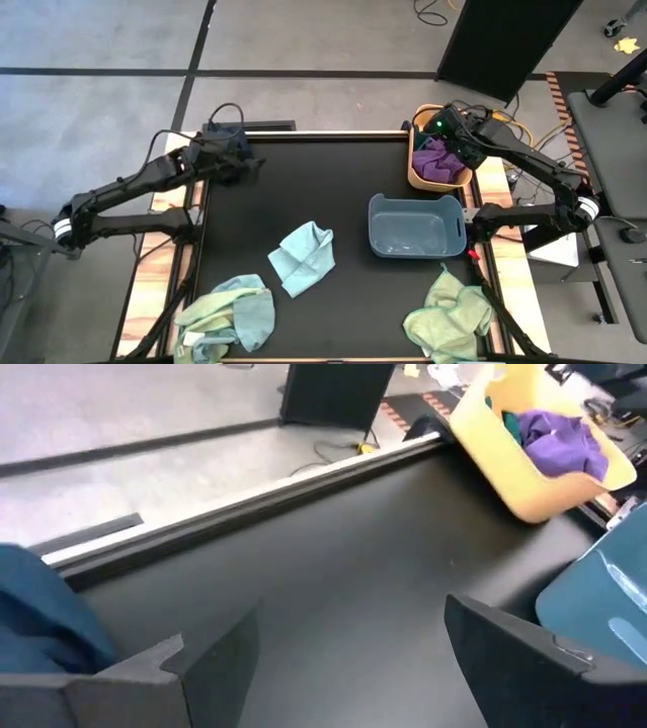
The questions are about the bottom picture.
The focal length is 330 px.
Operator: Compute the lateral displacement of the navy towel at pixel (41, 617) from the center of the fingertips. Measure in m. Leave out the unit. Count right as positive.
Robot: -0.211
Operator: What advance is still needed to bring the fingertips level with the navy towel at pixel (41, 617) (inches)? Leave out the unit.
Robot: 3.9
